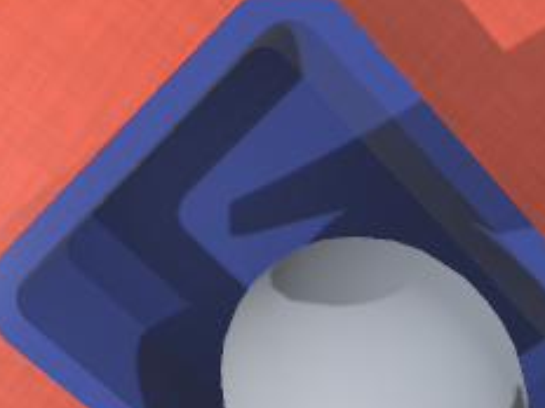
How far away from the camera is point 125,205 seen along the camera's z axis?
5.01 inches

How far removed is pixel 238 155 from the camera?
5.11 inches

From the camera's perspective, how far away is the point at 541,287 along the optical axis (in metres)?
0.113

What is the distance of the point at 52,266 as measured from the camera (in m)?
0.115
